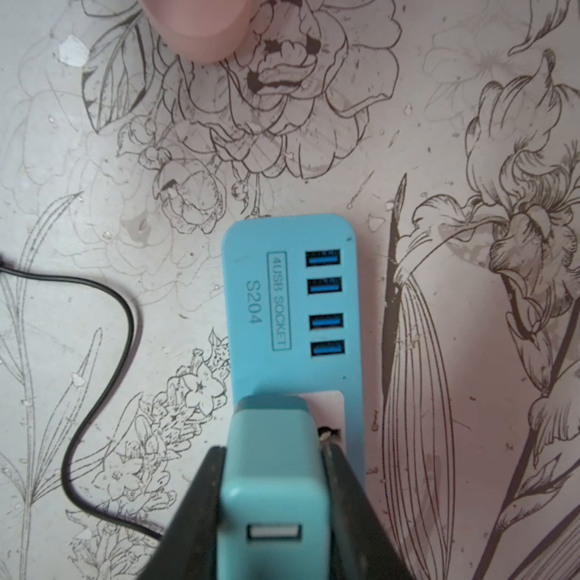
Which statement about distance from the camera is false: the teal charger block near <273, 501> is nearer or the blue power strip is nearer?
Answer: the blue power strip is nearer
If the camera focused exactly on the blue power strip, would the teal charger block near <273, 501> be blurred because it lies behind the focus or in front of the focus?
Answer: in front of the focus
